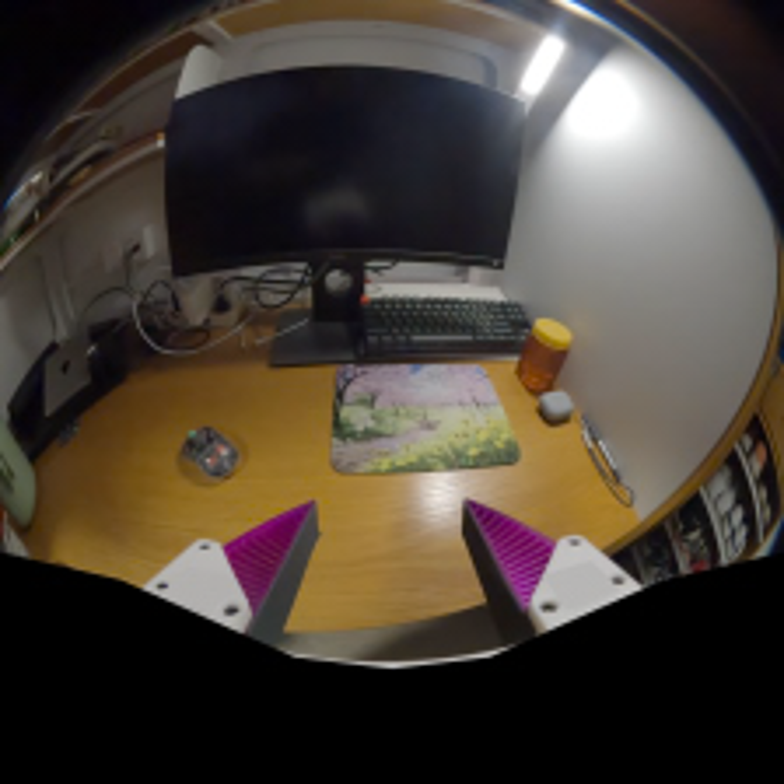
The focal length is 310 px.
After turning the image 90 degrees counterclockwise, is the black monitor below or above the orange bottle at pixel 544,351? below
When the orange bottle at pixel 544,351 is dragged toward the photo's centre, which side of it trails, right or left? right
